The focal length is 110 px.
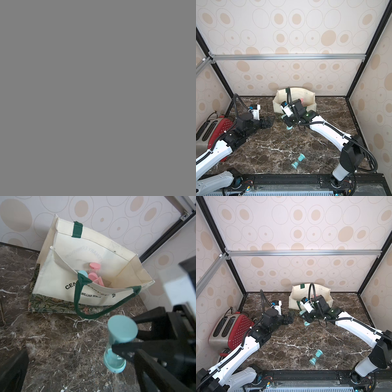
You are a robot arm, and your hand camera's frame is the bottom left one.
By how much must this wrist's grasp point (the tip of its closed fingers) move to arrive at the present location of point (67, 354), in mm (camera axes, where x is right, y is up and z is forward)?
(-79, -122, 231)

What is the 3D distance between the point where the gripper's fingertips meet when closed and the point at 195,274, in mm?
114

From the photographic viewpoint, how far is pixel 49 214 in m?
0.405

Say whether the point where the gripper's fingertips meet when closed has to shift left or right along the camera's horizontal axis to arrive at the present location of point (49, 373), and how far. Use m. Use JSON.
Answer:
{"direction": "left", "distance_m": 0.114}

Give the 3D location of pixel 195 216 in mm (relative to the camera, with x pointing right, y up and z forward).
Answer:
(493, 374, 654)

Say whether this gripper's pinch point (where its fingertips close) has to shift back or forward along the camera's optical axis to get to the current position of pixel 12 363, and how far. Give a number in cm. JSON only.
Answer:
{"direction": "back", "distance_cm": 2.7}

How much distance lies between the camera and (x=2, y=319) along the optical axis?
0.859ft

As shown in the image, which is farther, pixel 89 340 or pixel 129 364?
pixel 129 364

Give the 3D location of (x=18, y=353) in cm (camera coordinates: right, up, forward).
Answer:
(-6.2, -4.4, 7.7)

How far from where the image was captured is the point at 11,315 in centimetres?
28.2

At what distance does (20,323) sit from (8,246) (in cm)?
31.2

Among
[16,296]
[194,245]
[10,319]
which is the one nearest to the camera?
[10,319]

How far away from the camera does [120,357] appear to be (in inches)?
7.31

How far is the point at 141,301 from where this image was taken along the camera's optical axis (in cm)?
76.5

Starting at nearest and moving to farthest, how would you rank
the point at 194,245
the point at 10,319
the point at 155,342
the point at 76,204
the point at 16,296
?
the point at 155,342, the point at 10,319, the point at 16,296, the point at 76,204, the point at 194,245

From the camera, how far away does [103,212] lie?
485 mm

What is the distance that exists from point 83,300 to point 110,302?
0.118m

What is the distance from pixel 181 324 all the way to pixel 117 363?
0.349 ft

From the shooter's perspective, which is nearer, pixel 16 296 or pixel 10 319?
pixel 10 319

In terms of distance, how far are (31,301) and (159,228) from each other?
75.5 cm

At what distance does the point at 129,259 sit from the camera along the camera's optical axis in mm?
422

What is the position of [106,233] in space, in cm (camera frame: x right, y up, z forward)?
(4.2, 29.2, 58.2)

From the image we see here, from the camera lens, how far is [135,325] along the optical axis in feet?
0.587

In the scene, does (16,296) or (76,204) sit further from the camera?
(76,204)

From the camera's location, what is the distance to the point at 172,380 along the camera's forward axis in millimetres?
70

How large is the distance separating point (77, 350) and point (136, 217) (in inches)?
24.31

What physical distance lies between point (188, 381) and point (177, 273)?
4.26 inches
